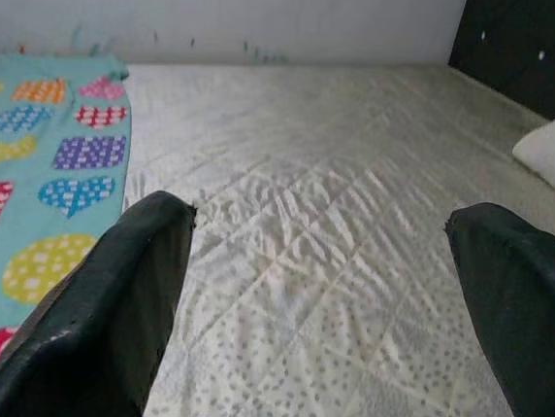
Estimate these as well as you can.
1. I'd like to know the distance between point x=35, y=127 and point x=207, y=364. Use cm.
Approximately 72.5 centimeters.
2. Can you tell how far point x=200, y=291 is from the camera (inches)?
Approximately 22.4 inches.
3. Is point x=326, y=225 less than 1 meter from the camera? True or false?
True.
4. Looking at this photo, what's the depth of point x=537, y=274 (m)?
Approximately 0.069 meters.
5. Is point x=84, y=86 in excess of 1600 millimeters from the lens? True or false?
False.
